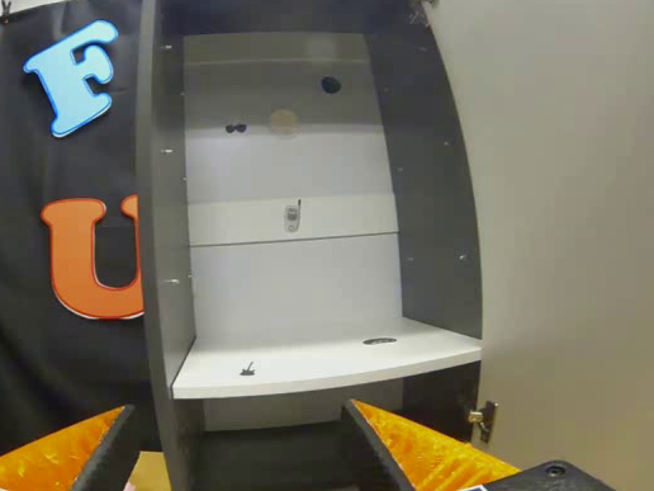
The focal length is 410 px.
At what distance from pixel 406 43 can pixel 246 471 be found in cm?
71.0

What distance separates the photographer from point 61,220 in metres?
0.72

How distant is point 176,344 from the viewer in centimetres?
39.5

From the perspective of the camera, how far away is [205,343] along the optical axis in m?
0.55

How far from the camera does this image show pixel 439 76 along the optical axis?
17.94 inches

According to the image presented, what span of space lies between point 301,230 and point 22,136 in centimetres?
70.9

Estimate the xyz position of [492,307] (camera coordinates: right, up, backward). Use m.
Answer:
(0.183, -0.076, -0.414)

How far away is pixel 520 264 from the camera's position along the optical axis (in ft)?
1.20

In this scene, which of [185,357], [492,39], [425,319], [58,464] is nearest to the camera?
[58,464]

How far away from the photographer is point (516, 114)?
0.34m

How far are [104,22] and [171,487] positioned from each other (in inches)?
44.28

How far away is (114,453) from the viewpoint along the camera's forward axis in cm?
10.2

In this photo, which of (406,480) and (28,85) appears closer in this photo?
(406,480)

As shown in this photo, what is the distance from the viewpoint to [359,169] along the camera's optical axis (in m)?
0.66

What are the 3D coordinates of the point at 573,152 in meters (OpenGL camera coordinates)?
(0.206, 0.080, -0.281)

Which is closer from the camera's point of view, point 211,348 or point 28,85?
point 211,348

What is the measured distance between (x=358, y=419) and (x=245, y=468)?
0.45m

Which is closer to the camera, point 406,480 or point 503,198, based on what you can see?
point 406,480

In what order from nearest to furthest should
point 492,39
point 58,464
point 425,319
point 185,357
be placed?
point 58,464, point 492,39, point 185,357, point 425,319

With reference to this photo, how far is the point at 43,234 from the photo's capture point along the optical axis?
27.94 inches

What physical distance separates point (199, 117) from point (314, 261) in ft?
1.07

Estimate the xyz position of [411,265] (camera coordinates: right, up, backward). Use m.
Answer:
(0.134, -0.036, -0.630)

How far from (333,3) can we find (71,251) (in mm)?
733
